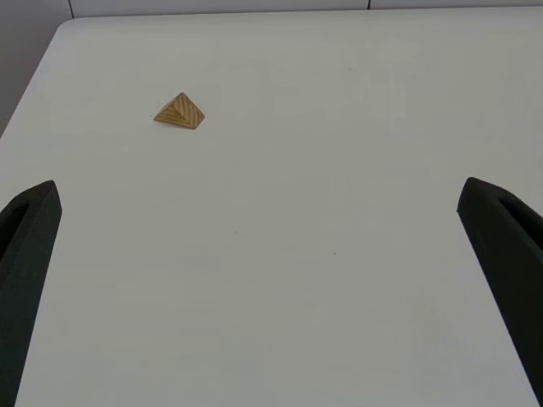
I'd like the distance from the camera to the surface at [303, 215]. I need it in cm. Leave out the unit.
44.6
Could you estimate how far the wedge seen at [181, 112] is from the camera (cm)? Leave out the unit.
52.9
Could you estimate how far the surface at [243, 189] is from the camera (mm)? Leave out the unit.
467
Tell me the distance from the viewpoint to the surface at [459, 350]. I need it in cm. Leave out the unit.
36.2
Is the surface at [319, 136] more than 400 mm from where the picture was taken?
Yes.
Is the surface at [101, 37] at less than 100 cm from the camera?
Yes.
